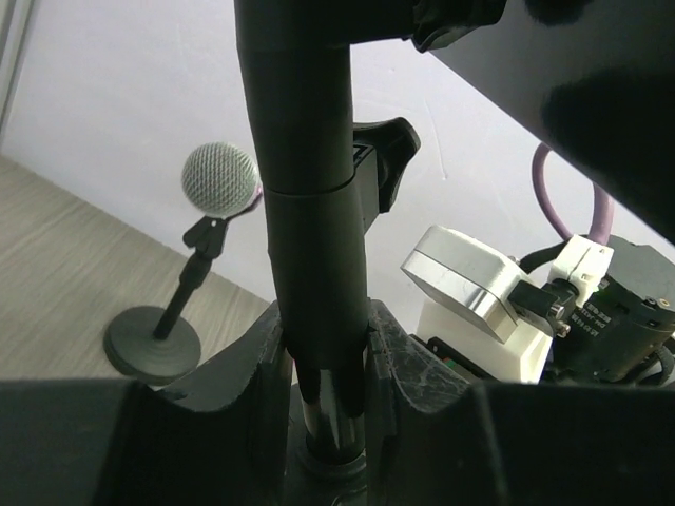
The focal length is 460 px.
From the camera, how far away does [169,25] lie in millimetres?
567

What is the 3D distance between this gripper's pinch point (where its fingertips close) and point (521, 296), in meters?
0.073

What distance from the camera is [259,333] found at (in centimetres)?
10.6

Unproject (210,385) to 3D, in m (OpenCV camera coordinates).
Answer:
(-0.021, 0.022, 0.075)

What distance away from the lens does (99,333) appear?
49.6 cm

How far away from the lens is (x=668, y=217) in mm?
74

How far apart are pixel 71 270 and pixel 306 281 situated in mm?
543

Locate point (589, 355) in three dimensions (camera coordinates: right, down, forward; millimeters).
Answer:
(126, 51, 227)

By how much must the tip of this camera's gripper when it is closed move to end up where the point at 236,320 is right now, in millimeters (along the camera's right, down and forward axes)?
(-138, 77, 492)

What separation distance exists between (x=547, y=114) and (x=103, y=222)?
2.183 ft

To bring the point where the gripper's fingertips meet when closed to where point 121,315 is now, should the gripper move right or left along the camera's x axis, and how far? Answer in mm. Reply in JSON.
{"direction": "left", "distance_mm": 242}

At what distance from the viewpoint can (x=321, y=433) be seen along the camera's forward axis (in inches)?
5.07

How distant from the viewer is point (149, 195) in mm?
668

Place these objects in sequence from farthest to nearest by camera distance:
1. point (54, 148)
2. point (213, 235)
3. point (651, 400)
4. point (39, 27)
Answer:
point (54, 148) > point (39, 27) > point (213, 235) > point (651, 400)

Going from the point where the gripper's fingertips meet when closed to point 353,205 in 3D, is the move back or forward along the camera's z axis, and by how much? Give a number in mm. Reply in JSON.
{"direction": "back", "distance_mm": 55}

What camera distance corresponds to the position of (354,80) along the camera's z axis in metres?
0.589

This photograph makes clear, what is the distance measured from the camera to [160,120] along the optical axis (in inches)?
24.43

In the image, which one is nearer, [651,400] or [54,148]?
[651,400]

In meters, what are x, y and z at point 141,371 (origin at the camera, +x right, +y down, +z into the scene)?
(-0.207, 0.125, 0.475)

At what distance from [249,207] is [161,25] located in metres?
0.383

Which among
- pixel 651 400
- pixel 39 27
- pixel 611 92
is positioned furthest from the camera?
pixel 39 27

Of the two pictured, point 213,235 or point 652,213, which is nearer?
point 652,213

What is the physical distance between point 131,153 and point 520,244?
58.1 centimetres

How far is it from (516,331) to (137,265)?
551mm

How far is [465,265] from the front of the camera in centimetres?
17.2

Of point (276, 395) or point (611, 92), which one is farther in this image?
point (276, 395)
